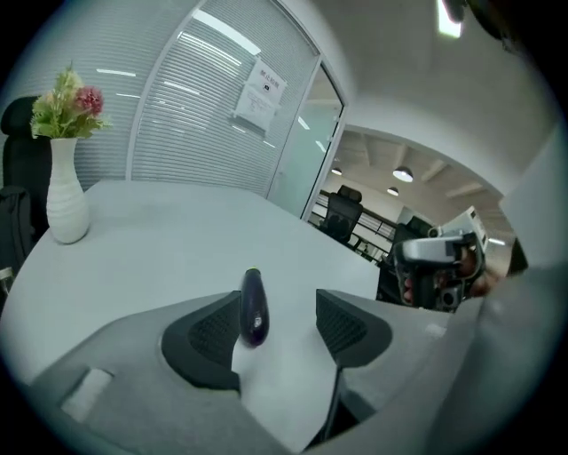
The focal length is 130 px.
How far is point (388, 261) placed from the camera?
1.295 m

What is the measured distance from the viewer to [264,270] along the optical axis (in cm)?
30.2

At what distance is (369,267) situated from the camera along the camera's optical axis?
19.88 inches

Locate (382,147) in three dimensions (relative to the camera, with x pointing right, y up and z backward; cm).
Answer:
(313.1, 247.6, -331.9)

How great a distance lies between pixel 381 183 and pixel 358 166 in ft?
3.437

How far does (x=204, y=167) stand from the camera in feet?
2.523

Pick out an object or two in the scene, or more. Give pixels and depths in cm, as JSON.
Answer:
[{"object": "eggplant", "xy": [253, 307], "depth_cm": 16.5}]

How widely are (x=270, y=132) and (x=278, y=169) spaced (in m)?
0.355

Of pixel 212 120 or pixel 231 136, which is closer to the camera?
pixel 212 120

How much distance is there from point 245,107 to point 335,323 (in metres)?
1.151

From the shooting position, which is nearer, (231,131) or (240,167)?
(231,131)

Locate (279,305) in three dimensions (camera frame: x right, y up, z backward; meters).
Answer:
(-0.007, -0.146, -0.226)

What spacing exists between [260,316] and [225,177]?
981 millimetres

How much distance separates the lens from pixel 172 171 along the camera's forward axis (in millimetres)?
631

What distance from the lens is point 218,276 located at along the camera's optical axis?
0.240 meters

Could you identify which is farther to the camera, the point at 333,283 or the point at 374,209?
the point at 374,209

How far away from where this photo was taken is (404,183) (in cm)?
374.1

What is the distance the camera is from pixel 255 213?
0.633 metres
